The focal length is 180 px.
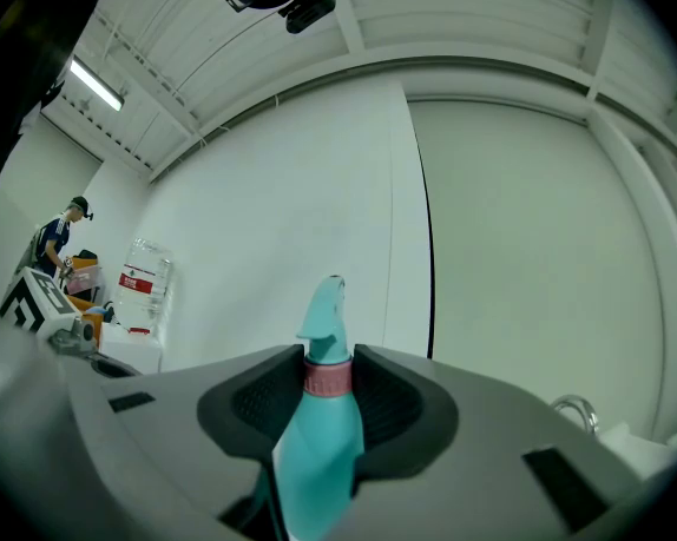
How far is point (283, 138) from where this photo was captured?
0.792m

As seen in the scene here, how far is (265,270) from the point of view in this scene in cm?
52.6

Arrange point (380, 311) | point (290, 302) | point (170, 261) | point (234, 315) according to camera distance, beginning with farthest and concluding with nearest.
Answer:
1. point (170, 261)
2. point (234, 315)
3. point (290, 302)
4. point (380, 311)

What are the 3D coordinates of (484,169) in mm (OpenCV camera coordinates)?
(605, -407, 549)

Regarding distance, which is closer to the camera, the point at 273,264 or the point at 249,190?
the point at 273,264

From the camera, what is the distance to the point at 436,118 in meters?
0.708

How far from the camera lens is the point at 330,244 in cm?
48.1

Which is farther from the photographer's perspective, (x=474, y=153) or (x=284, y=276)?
(x=474, y=153)

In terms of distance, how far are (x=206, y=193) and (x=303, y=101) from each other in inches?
36.17

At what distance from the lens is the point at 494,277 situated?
44.5 centimetres

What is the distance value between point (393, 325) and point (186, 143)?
2.562 meters

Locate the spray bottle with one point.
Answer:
(321,435)

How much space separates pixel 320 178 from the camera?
58.4cm

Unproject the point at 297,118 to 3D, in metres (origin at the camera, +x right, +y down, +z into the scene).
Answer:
(-0.240, -0.912, 0.842)

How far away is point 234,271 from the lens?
22.56 inches

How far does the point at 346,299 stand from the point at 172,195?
1970 millimetres

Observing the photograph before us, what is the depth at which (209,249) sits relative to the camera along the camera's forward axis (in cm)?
67.5

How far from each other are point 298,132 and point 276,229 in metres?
0.610
